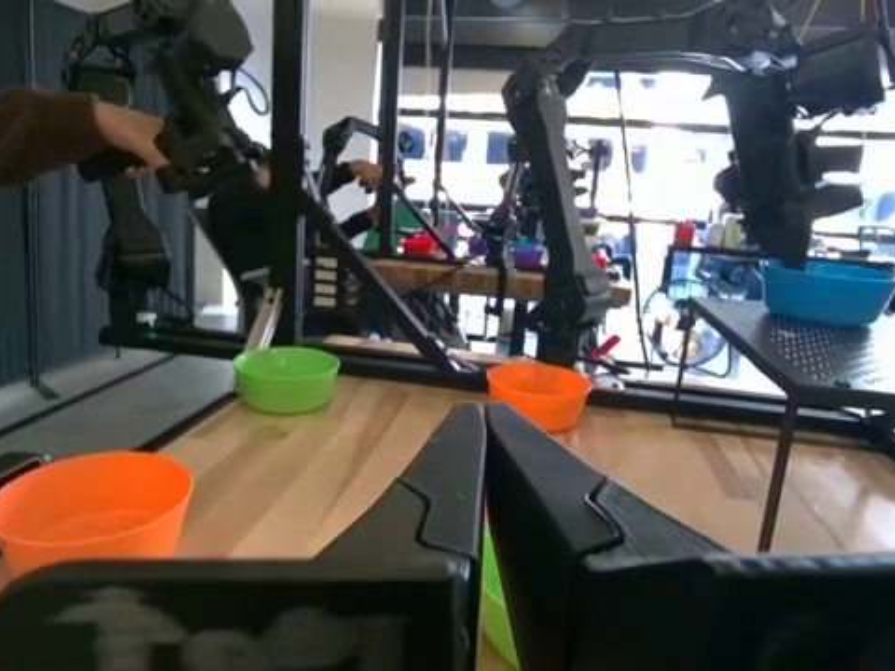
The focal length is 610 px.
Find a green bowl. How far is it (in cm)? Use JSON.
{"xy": [286, 375], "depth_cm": 71.3}
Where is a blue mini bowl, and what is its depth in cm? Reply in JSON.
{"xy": [834, 295], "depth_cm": 55.4}
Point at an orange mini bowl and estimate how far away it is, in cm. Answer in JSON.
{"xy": [96, 506], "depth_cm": 42.7}
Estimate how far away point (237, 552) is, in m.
0.42
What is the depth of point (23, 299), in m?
2.64
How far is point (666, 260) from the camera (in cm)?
346.4
